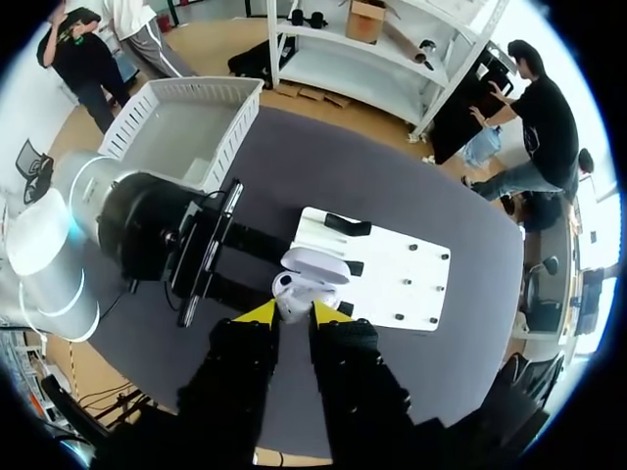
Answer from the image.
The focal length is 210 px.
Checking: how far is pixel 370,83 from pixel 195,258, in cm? Roughly 162.0 cm
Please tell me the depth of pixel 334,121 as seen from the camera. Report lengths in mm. Roughly 1260 mm
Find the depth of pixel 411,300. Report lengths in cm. Roughly 30.0 cm
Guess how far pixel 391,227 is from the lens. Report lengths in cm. Roughly 33.2 cm
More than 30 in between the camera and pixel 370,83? Yes
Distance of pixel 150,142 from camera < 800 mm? Yes
